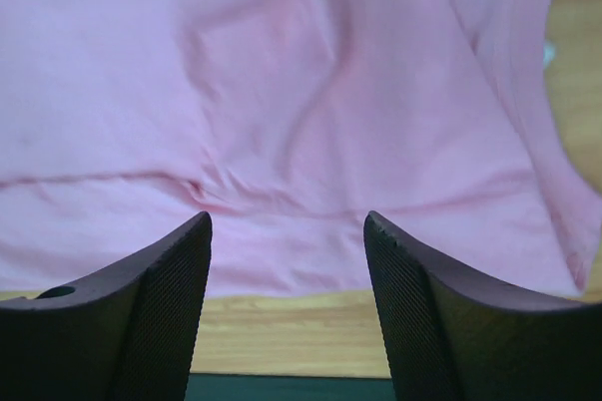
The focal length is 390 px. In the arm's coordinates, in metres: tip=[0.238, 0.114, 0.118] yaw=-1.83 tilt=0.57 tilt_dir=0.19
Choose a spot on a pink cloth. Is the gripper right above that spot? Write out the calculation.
Pink cloth: at (286, 85)
Where the gripper would land: (335, 147)
Offset right in the picture ≈ -0.031 m
Offset up in the picture ≈ 0.037 m
Picture right, in the arm's axes = (cos(yaw), sin(yaw)) = (cos(-1.83), sin(-1.83)) = (-0.256, -0.967)
Picture up, in the arm's axes = (-sin(yaw), cos(yaw)) = (0.967, -0.256)
Move = offset right × picture right + offset up × picture up = -0.031 × (-0.256, -0.967) + 0.037 × (0.967, -0.256) = (0.044, 0.021) m
Goal = tip + move = (0.238, 0.114) + (0.044, 0.021) = (0.282, 0.135) m
Length of the move = √(0.044² + 0.021²) = 0.049 m
Lined up (within 0.02 m)? 0.049 ≥ 0.02, so no
